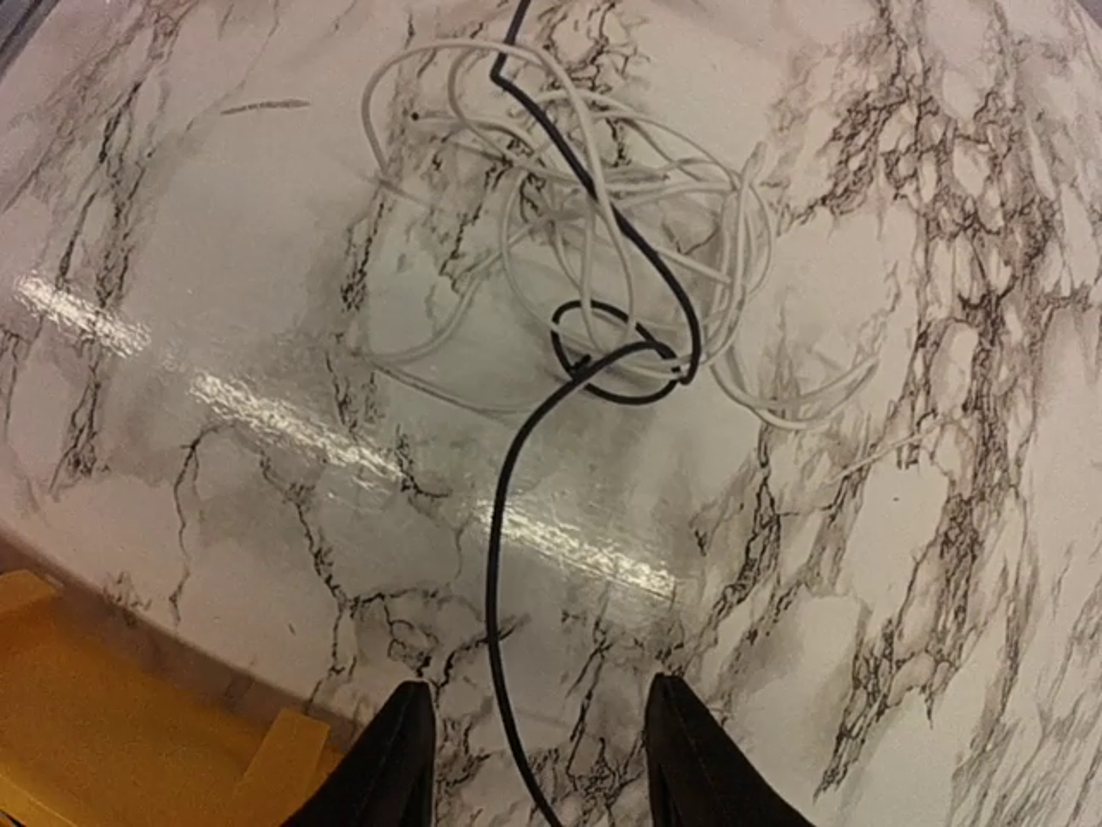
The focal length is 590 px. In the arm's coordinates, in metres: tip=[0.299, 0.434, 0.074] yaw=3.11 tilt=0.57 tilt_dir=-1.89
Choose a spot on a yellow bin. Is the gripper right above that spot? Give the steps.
Yellow bin: pixel (121, 724)
Where the gripper would land: (501, 621)
Offset right in the picture ≈ -0.097 m
Offset up in the picture ≈ -0.022 m
Picture right, in the arm's axes = (cos(yaw), sin(yaw)) = (cos(3.11), sin(3.11)) = (-1.000, 0.032)
Picture up, in the arm's axes = (-sin(yaw), cos(yaw)) = (-0.032, -1.000)
Move = offset right * picture right + offset up * picture up = -0.097 * (-1.000, 0.032) + (-0.022) * (-0.032, -1.000) = (0.098, 0.019) m
New position = tip + move = (0.299, 0.434) + (0.098, 0.019) = (0.397, 0.453) m
Distance to move = sqrt(0.098^2 + 0.019^2) = 0.100 m
Lined up (within 0.02 m)? 0.100 >= 0.02, so no
